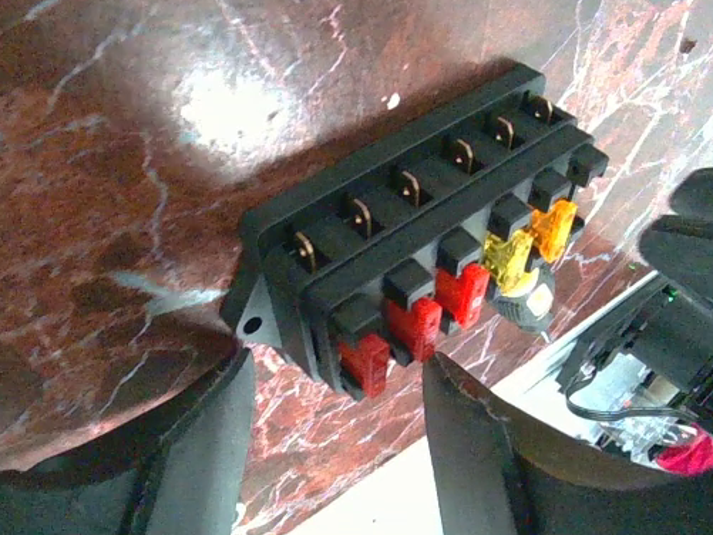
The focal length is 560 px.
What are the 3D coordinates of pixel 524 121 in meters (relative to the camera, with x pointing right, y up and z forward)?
(0.043, 0.037, 0.144)

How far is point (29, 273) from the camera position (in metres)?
0.09

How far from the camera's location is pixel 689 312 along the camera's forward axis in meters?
0.42

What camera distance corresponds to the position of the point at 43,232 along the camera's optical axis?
0.09 metres

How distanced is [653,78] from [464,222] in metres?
0.14

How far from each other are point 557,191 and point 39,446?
0.13 metres

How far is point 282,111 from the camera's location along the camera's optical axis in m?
0.11

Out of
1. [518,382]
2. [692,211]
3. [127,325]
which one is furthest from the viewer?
[518,382]

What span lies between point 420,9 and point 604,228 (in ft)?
0.68

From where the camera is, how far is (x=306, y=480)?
0.746 feet

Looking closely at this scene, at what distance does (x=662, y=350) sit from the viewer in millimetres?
421

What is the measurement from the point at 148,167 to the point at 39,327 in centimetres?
3.7

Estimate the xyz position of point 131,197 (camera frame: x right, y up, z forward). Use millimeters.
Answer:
(-40, 13, 98)

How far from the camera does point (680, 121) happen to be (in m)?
0.27

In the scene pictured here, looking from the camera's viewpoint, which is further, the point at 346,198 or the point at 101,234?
the point at 346,198

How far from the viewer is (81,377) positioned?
0.12 meters

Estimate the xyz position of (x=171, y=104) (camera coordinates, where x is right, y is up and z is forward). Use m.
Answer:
(-0.031, 0.027, 0.093)

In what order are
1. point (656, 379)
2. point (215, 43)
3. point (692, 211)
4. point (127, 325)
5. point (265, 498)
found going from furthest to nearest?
point (656, 379) → point (265, 498) → point (692, 211) → point (127, 325) → point (215, 43)

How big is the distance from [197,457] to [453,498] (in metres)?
0.05

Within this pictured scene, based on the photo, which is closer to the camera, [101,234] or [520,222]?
[101,234]

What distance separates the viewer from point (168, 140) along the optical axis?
3.81 inches

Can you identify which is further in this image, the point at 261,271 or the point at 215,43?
the point at 261,271

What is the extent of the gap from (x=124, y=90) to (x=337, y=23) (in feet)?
0.14
